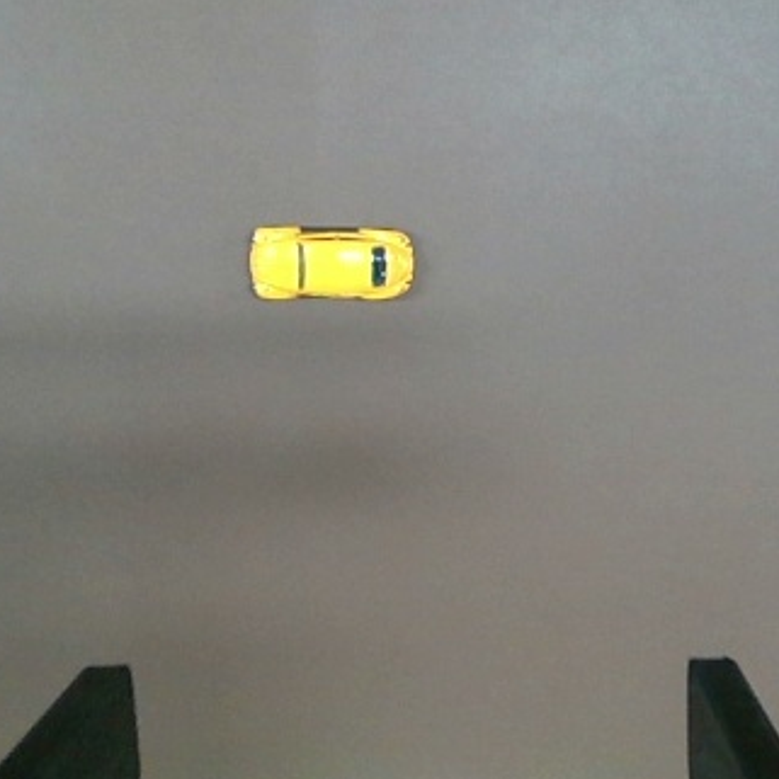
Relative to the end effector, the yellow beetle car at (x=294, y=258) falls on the left.
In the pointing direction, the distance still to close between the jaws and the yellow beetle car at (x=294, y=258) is 17.0in.
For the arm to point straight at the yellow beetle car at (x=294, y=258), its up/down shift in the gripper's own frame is 2.3in up.
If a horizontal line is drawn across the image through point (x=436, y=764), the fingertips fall above it.
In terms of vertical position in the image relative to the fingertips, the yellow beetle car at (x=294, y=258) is further up.
